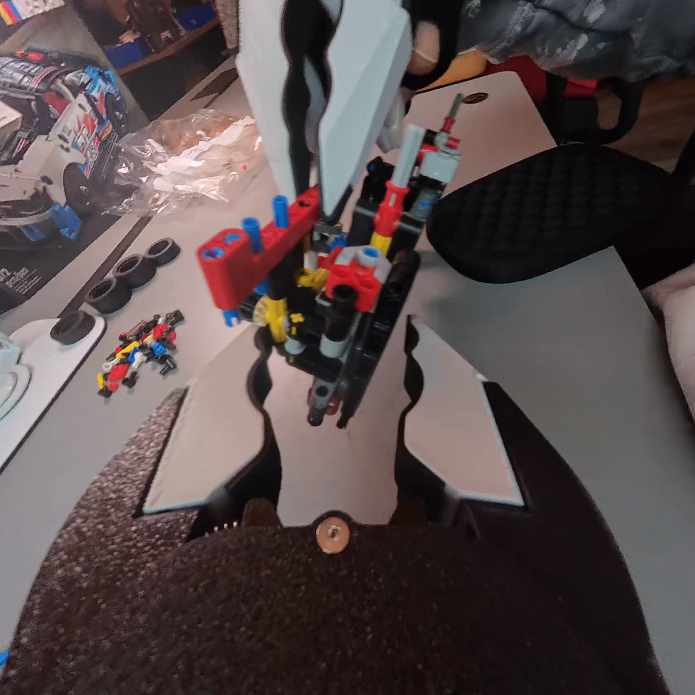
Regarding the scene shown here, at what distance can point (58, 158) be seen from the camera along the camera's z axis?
43.5 centimetres

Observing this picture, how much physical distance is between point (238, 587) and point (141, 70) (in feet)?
12.37

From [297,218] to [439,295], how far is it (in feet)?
0.57

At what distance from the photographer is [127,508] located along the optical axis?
0.194ft

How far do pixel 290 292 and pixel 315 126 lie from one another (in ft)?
0.28

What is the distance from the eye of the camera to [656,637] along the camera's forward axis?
117mm

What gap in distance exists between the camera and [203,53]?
289.3 cm

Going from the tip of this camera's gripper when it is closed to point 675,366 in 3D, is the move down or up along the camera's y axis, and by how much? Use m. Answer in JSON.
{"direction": "down", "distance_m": 0.025}

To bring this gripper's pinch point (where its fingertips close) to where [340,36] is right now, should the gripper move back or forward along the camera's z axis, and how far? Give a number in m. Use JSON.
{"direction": "back", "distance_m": 0.057}

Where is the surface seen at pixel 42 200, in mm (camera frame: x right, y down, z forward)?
(-447, -215, 428)

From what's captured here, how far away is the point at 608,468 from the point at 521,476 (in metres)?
0.13

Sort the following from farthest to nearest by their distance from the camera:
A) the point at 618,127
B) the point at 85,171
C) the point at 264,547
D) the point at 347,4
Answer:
the point at 618,127, the point at 85,171, the point at 347,4, the point at 264,547

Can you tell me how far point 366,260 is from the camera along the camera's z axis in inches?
3.51

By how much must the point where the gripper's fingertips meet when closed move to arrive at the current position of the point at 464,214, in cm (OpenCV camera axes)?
(10.5, -10.5, 10.9)

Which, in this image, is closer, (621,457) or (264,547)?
(264,547)

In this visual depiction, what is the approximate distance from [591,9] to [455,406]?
0.27 m

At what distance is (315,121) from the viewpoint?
0.13m

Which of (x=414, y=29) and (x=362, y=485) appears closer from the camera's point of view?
(x=414, y=29)

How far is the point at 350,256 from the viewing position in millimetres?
92

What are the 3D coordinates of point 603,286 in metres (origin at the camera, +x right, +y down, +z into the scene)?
(0.184, -0.044, 0.209)

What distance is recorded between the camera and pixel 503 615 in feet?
0.14

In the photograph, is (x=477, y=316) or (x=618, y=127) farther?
(x=618, y=127)

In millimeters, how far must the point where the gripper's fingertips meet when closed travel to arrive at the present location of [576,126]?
1027

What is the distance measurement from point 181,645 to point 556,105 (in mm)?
1027

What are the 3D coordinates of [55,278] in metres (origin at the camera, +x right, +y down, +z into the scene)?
(-0.453, -0.106, 0.452)

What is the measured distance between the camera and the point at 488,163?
1.081ft

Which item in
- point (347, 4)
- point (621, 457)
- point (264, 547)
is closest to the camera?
point (264, 547)
